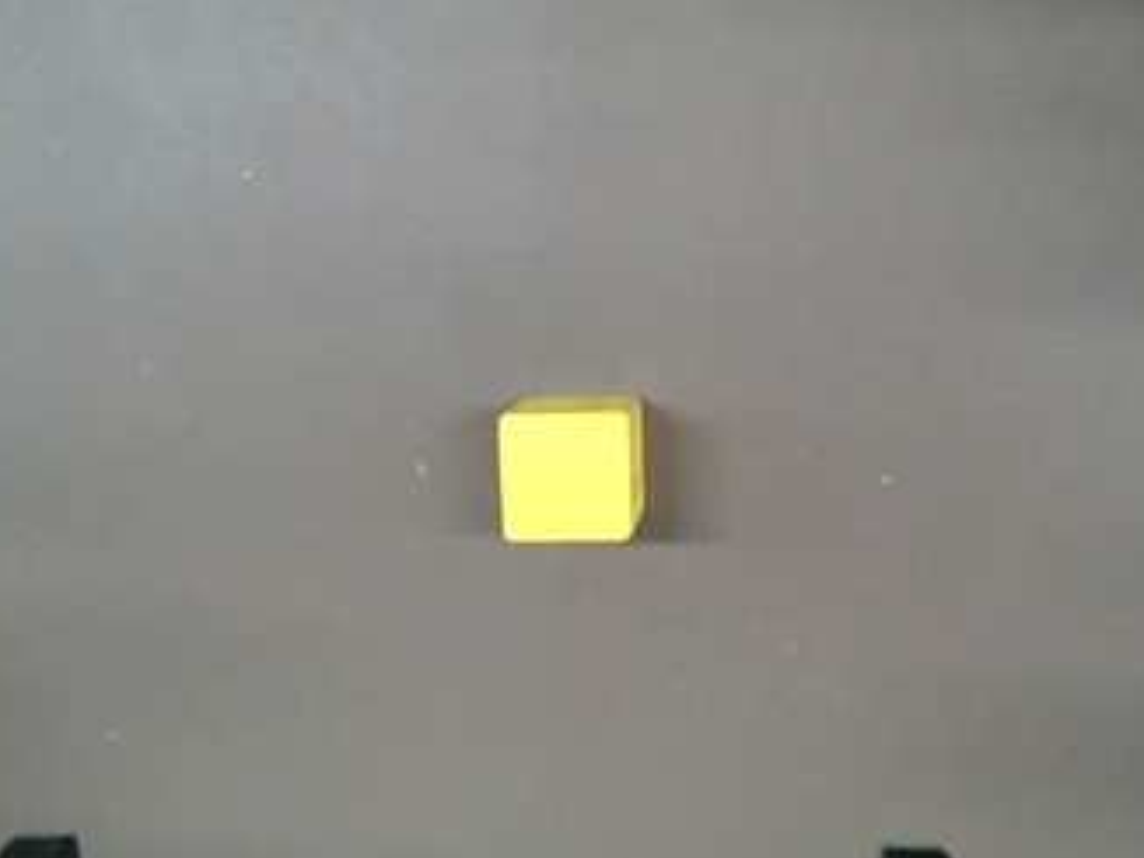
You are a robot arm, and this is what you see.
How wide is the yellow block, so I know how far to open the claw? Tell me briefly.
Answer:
The yellow block has a width of 5.3 cm.
